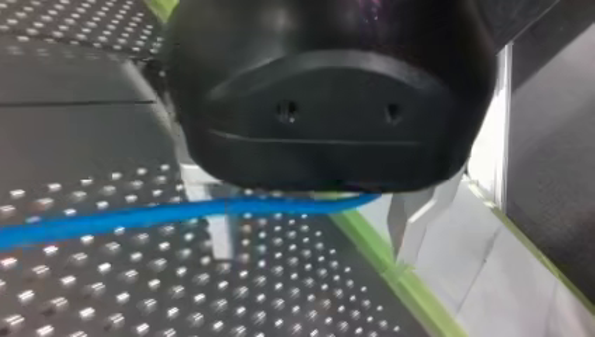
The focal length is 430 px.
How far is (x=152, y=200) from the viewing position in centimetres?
27.0

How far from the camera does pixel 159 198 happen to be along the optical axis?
274mm

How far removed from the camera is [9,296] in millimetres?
193

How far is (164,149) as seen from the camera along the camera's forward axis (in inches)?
11.95

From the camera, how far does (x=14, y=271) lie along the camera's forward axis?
7.94 inches

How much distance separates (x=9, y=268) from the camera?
20.1cm

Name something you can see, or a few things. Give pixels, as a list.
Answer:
- blue cable (105,225)

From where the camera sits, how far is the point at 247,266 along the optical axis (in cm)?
27.9
